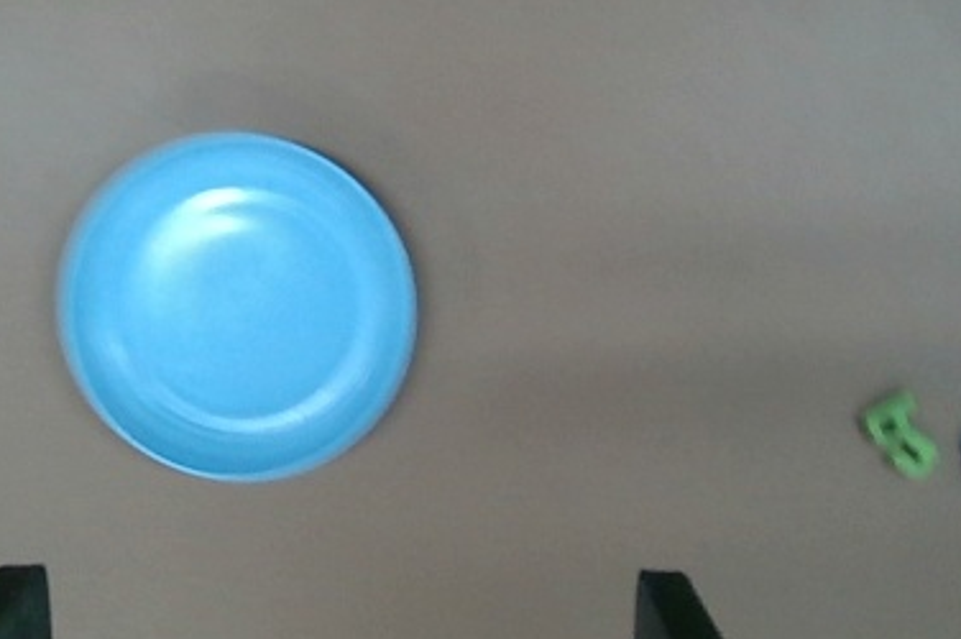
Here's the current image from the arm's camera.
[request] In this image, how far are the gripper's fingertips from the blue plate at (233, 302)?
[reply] That's about 43.3 cm.
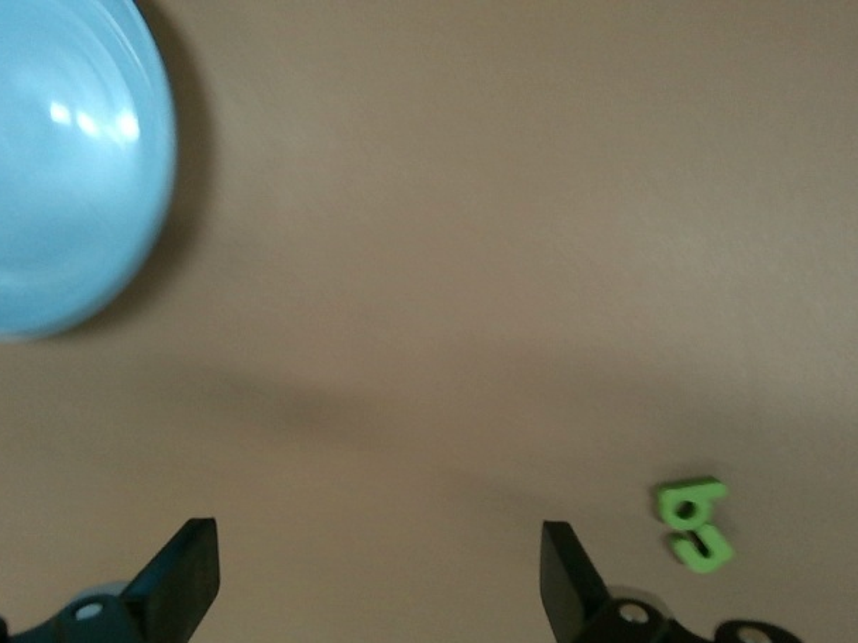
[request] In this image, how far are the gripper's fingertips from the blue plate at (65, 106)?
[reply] That's about 26.7 cm.
